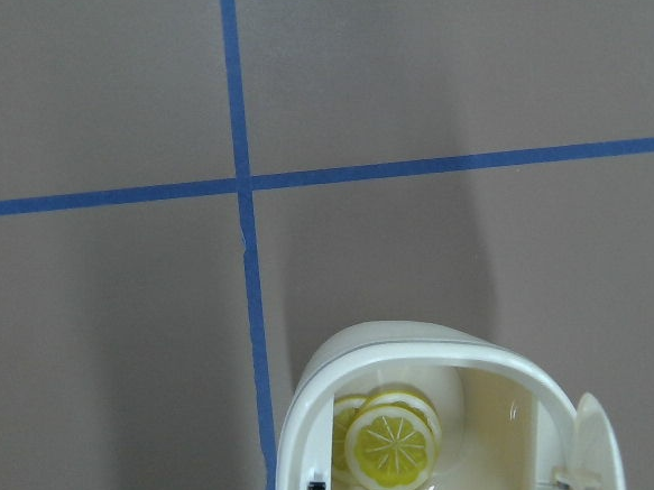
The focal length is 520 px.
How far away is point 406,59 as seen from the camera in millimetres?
358

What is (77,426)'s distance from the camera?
13.78 inches

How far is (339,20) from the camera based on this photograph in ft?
1.175

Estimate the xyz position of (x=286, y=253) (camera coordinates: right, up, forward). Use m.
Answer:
(-0.027, -0.006, 0.354)

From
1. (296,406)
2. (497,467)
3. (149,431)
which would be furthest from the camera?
(149,431)

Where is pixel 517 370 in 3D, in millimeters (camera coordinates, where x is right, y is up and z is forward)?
(81, -54, 219)

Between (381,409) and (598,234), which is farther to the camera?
(598,234)

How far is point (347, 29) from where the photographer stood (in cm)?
35.8

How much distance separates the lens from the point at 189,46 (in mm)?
357

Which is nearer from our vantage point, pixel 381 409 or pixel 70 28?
pixel 381 409

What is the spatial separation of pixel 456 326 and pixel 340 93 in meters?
0.179

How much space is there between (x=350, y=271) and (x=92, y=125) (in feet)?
0.660

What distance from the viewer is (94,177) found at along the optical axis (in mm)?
354

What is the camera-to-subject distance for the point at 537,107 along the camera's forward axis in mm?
358

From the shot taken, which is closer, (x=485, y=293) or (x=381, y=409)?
(x=381, y=409)

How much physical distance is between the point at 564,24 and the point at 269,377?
0.318 m

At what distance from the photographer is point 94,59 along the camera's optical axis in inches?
14.03

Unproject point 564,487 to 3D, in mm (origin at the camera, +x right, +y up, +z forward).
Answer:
(101, -103, 217)

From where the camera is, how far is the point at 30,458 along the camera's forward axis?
349 mm

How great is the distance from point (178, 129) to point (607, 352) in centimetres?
33.2

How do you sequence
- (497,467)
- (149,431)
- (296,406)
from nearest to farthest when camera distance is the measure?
(296,406) < (497,467) < (149,431)

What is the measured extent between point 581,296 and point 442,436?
0.136 metres

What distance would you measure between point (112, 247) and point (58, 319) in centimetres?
6.0
